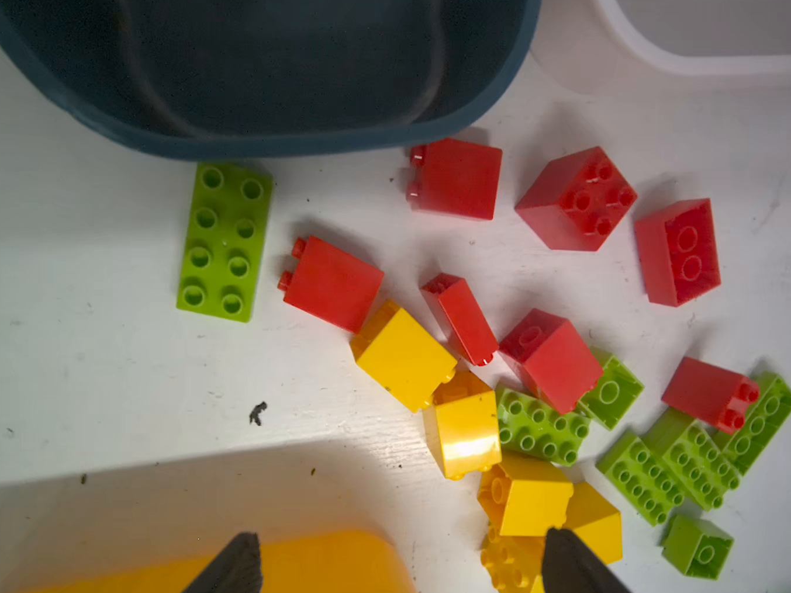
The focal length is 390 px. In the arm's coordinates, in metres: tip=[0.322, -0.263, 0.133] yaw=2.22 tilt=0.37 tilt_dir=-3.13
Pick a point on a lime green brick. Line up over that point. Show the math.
Lime green brick: at (227, 228)
Going straight down, the gripper lands at: (355, 389)
Error right in the picture ≈ -0.056 m
Error up in the picture ≈ 0.078 m
Picture right, in the arm's axes = (cos(yaw), sin(yaw)) = (cos(2.22), sin(2.22)) = (-0.605, 0.797)
Picture up, in the arm's axes = (-sin(yaw), cos(yaw)) = (-0.797, -0.605)
Move = error right × picture right + error up × picture up = -0.056 × (-0.605, 0.797) + 0.078 × (-0.797, -0.605) = (-0.028, -0.092) m
Goal = tip + move = (0.322, -0.263) + (-0.028, -0.092) = (0.294, -0.355) m
Distance to move = √((-0.028)² + (-0.092)²) = 0.096 m
Already lined up (within 0.02 m)? 0.096 ≥ 0.02, so no
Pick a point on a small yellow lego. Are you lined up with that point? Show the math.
Small yellow lego: at (398, 353)
Going straight down, the gripper lands at: (355, 389)
Error right in the picture ≈ 0.018 m
Error up in the picture ≈ 0.025 m
Picture right, in the arm's axes = (cos(yaw), sin(yaw)) = (cos(2.22), sin(2.22)) = (-0.605, 0.797)
Picture up, in the arm's axes = (-sin(yaw), cos(yaw)) = (-0.797, -0.605)
Move = error right × picture right + error up × picture up = 0.018 × (-0.605, 0.797) + 0.025 × (-0.797, -0.605) = (-0.031, -0.001) m
Goal = tip + move = (0.322, -0.263) + (-0.031, -0.001) = (0.291, -0.264) m
Distance to move = √((-0.031)² + (-0.001)²) = 0.031 m
Lined up (within 0.02 m)? 0.031 ≥ 0.02, so no
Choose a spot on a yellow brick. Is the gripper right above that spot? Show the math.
Yellow brick: at (593, 520)
Going straight down, the gripper lands at: (355, 389)
Error right in the picture ≈ 0.134 m
Error up in the picture ≈ -0.077 m
Picture right, in the arm's axes = (cos(yaw), sin(yaw)) = (cos(2.22), sin(2.22)) = (-0.605, 0.797)
Picture up, in the arm's axes = (-sin(yaw), cos(yaw)) = (-0.797, -0.605)
Move = error right × picture right + error up × picture up = 0.134 × (-0.605, 0.797) + (-0.077) × (-0.797, -0.605) = (-0.020, 0.153) m
Goal = tip + move = (0.322, -0.263) + (-0.020, 0.153) = (0.302, -0.110) m
Distance to move = √((-0.020)² + 0.153²) = 0.154 m
Lined up (within 0.02 m)? 0.154 ≥ 0.02, so no
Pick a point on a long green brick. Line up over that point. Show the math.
Long green brick: at (741, 445)
Going straight down, the gripper lands at: (355, 389)
Error right in the picture ≈ 0.267 m
Error up in the picture ≈ -0.056 m
Picture right, in the arm's axes = (cos(yaw), sin(yaw)) = (cos(2.22), sin(2.22)) = (-0.605, 0.797)
Picture up, in the arm's axes = (-sin(yaw), cos(yaw)) = (-0.797, -0.605)
Move = error right × picture right + error up × picture up = 0.267 × (-0.605, 0.797) + (-0.056) × (-0.797, -0.605) = (-0.117, 0.247) m
Goal = tip + move = (0.322, -0.263) + (-0.117, 0.247) = (0.205, -0.016) m
Distance to move = √((-0.117)² + 0.247²) = 0.273 m
Already lined up (within 0.02 m)? 0.273 ≥ 0.02, so no
